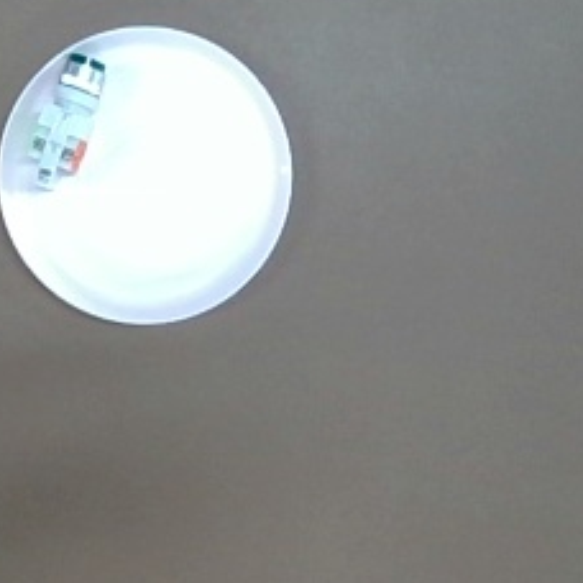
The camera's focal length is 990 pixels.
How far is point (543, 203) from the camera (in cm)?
63.3
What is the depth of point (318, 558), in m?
0.671
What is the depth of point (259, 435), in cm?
65.9
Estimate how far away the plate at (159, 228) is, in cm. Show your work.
Real size ≈ 18.5 cm
Edge pixels: (144, 26), (144, 323)
Size in pixels = 323 - 26 = 297 px
Depth = focal length · real size / size in pixels = 990 · 18.5 / 297 = 61.7 cm
